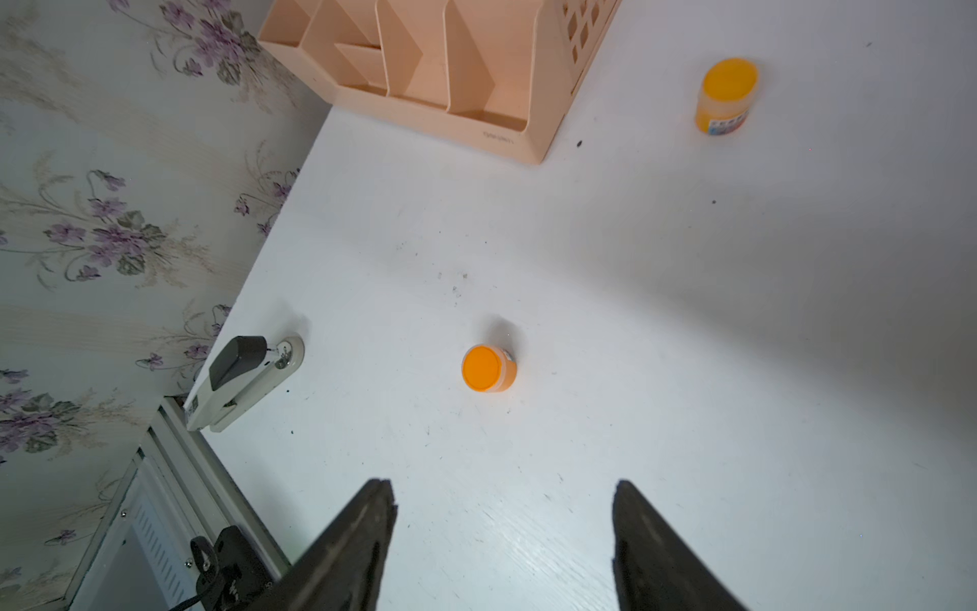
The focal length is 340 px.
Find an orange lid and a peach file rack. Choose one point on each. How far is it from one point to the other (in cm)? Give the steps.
Orange lid: pixel (483, 363), depth ≈ 25.1 cm
Peach file rack: pixel (469, 71), depth ≈ 30.1 cm
Gap across the image ≈ 23.2 cm
Depth gap = 30.1 - 25.1 = 5.0 cm
Straight-line distance = √(gap across the image² + depth gap²) = √(23.2² + 5.0²) = 23.7 cm
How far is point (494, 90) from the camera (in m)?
0.34
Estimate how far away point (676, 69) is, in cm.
27.6
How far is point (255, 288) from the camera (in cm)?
42.8
